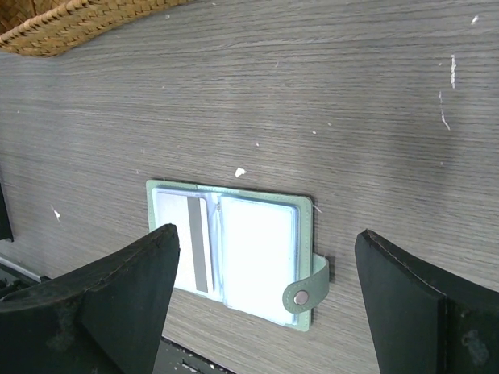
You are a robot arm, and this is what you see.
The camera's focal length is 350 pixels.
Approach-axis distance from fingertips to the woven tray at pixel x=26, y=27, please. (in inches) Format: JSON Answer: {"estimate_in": 7.1}
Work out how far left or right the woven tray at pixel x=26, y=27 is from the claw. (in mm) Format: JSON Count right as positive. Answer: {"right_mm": -184}
